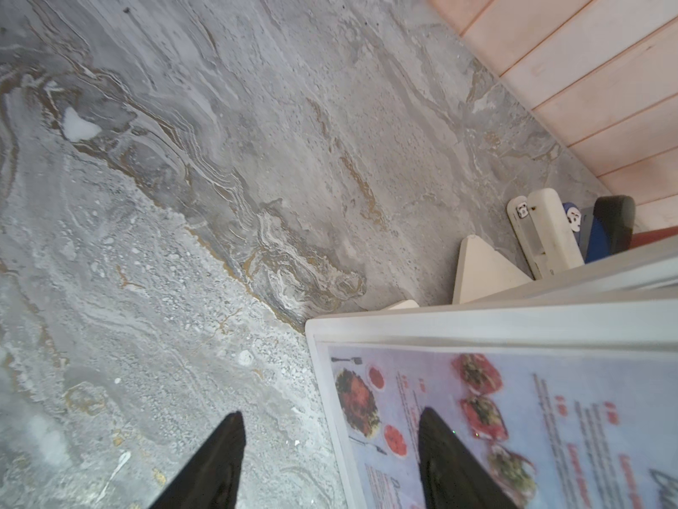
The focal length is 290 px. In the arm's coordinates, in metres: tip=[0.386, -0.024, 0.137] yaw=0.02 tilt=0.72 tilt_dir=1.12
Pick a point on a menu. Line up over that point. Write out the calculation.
Menu: at (607, 430)
Going straight down, the gripper lands at: (269, 360)
Error right in the image ≈ 0.081 m
Error up in the image ≈ -0.002 m
Image right, in the arm's axes = (cos(yaw), sin(yaw)) = (cos(0.02), sin(0.02)) = (1.000, 0.020)
Image up, in the arm's axes = (-sin(yaw), cos(yaw)) = (-0.020, 1.000)
Move = error right · image right + error up · image up = 0.081 · (1.000, 0.020) + (-0.002) · (-0.020, 1.000) = (0.081, 0.000) m
New position = tip + move = (0.386, -0.024) + (0.081, 0.000) = (0.467, -0.024) m
Distance to move = √(0.081² + 0.000²) = 0.081 m
Lined up to begin with (within 0.02 m)? 0.081 ≥ 0.02, so no
